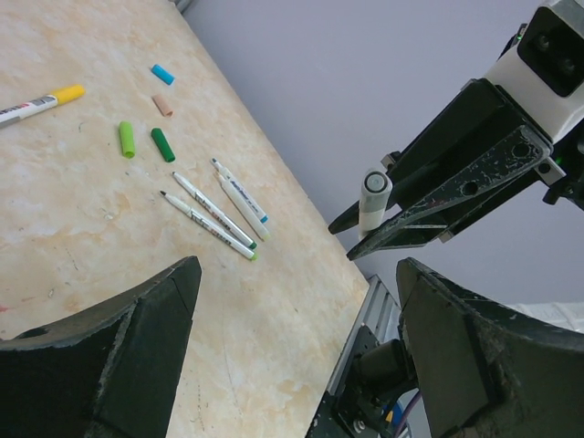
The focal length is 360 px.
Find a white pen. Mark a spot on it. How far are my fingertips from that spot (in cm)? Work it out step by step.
Where the fingertips would meet: pixel (298, 265), depth ≈ 14.9 cm
White pen: pixel (173, 200), depth ≈ 37.0 cm
Forward = object depth - fingertip depth = 37.0 - 14.9 = 22.1 cm
Right of the fingertips ≈ -12.9 cm
Down from the fingertips ≈ -3.9 cm
Distance = √(forward² + right² + down²) = √(22.1² + (-12.9)² + (-3.9)²) = 25.9 cm
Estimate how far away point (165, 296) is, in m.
0.111
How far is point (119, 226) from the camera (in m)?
0.304
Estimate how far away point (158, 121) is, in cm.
44.0
